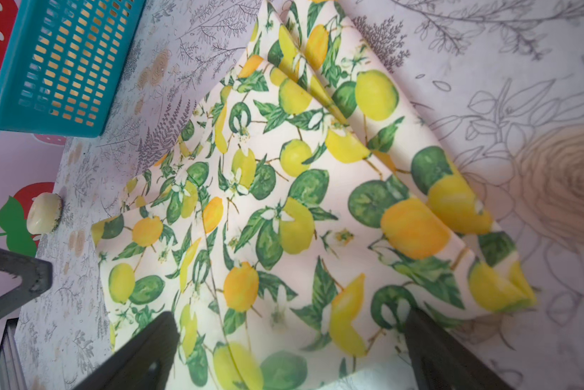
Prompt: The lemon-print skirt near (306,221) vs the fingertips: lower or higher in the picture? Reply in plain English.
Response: The lemon-print skirt near (306,221) is higher in the picture.

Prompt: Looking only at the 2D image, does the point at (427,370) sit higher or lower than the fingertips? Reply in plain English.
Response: The point at (427,370) is lower in the 2D image.

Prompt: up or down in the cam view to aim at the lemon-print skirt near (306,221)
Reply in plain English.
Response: In the picture, up.

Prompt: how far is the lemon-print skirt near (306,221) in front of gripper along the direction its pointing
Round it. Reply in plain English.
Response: 3 cm in the pointing direction.

